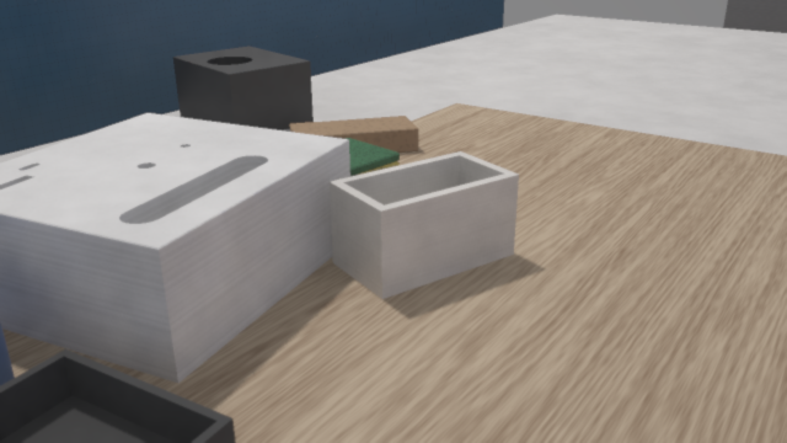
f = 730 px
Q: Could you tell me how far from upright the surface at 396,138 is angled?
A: about 0°
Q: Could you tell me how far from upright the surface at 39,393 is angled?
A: about 0°
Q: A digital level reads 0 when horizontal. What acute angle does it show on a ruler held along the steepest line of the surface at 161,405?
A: about 89°
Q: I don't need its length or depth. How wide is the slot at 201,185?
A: about 1.9 centimetres
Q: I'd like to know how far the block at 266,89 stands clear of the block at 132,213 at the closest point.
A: about 14.7 centimetres
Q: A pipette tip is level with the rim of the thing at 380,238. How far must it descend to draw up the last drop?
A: about 4.4 centimetres
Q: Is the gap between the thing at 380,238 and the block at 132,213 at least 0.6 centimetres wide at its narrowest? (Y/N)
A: N
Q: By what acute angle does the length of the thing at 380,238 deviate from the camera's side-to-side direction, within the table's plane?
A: about 34°
